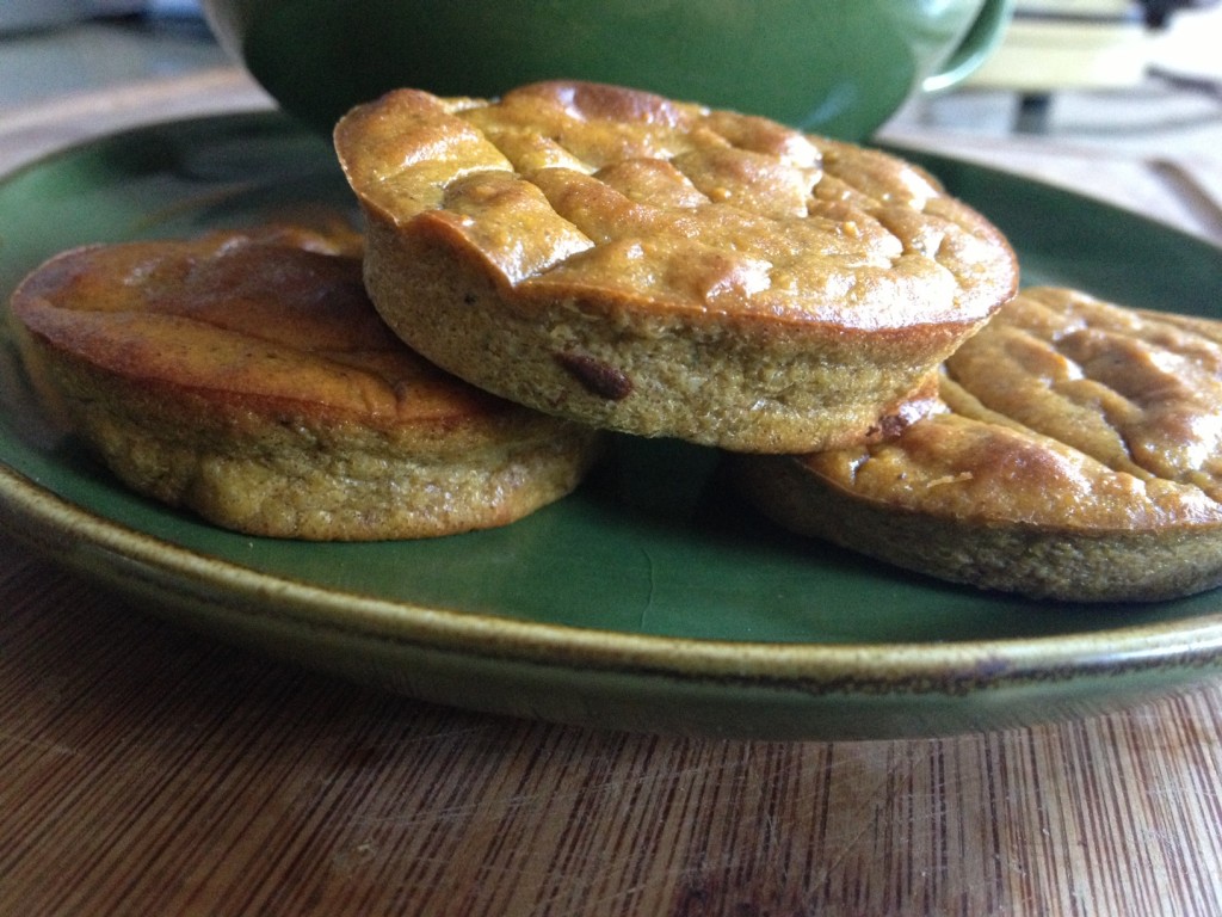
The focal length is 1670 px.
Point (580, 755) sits 18.1 cm from the camera.
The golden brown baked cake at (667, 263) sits 18.2 cm from the camera.
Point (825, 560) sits 19.7 cm from the camera.
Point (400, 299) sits 19.2 cm from the camera.
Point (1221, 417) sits 20.0 cm from the camera.
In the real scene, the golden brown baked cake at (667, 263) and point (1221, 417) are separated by 7.1 cm, point to point.
